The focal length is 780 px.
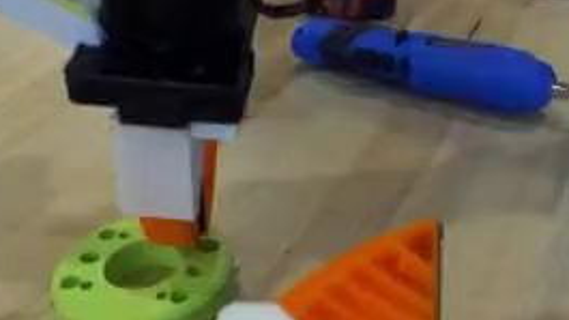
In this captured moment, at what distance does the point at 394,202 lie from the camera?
476 mm

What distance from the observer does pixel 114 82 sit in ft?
1.057

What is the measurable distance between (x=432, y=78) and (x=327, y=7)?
0.160 metres

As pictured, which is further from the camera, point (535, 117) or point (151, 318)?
point (535, 117)

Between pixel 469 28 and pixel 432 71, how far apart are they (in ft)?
0.481

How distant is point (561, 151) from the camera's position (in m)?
0.509

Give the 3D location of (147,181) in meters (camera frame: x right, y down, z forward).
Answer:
(-0.058, 0.010, 0.355)

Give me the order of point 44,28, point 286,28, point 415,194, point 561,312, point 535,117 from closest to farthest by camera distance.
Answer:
point 44,28
point 561,312
point 415,194
point 535,117
point 286,28

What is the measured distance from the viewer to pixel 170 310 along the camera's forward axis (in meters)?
0.386

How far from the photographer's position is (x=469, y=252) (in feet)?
1.412

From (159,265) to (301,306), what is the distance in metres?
0.285

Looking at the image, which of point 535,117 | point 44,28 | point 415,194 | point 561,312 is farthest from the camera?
point 535,117

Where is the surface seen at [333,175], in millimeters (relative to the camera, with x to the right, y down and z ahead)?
(32, 10, 506)

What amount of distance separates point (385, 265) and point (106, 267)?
277 millimetres

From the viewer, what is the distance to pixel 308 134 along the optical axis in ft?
1.812

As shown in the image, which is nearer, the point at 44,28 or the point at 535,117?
the point at 44,28

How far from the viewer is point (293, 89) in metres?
0.608

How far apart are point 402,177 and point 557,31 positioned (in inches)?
10.41

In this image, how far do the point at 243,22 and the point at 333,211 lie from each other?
0.560 ft

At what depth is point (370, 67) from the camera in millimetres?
587

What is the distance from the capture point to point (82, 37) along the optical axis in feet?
1.095

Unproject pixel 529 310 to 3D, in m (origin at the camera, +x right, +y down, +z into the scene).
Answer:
(0.126, 0.077, 0.386)
